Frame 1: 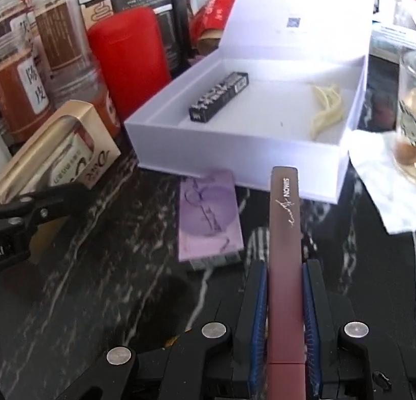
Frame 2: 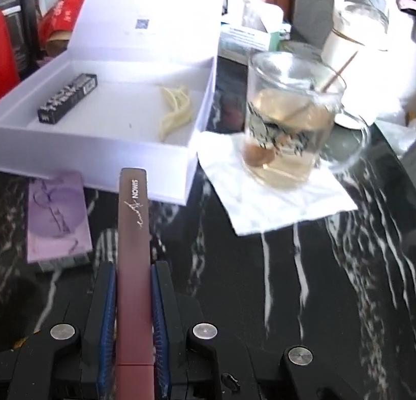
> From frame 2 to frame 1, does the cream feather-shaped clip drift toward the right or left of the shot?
right
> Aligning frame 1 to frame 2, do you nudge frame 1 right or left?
left
